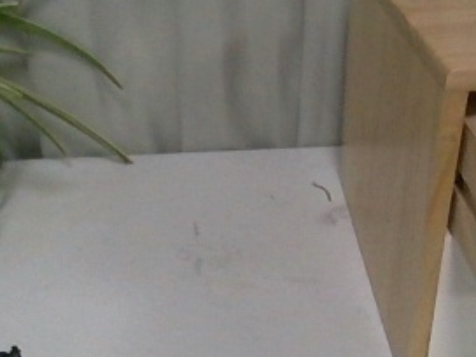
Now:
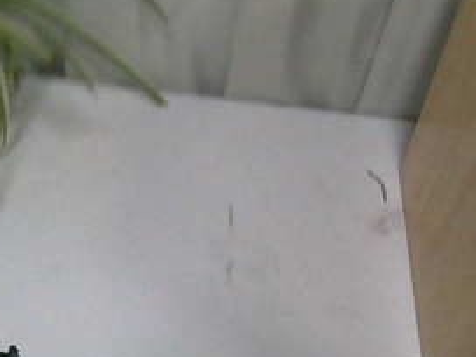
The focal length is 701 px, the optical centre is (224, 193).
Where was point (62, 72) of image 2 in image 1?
[38, 151]
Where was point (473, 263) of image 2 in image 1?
[387, 186]
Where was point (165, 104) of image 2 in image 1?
[130, 162]
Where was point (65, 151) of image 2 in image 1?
[47, 205]
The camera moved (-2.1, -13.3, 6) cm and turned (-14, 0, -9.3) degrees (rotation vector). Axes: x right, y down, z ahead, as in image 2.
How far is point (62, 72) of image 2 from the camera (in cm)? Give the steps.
Same point in image 1: (38, 151)
Lens distortion: small
Without the rotation = (38, 151) rotated by (14, 0, 9.3) degrees = (53, -58)
Disparity in y = -58 - 72 = -130 px
Pixels from centre = -58 - 193 = -251 px
Depth = (focal length × move down - pixels from centre × move ahead) / disparity = (701 × (-13.3) - (-251) × 6) / (-130) = (-9323.3 - (-1506)) / (-130) = -7817.3 / (-130) = 60.1 cm
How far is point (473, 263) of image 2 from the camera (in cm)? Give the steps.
Same point in image 1: (387, 186)
Lens distortion: small
Without the rotation = (387, 186) rotated by (14, 0, 9.3) degrees = (405, 39)
Disparity in y = 39 - 263 = -224 px
Pixels from centre = 39 - 193 = -154 px
Depth = (focal length × move down - pixels from centre × move ahead) / disparity = (701 × (-13.3) - (-154) × 6) / (-224) = (-9323.3 - (-924)) / (-224) = -8399.3 / (-224) = 37.5 cm
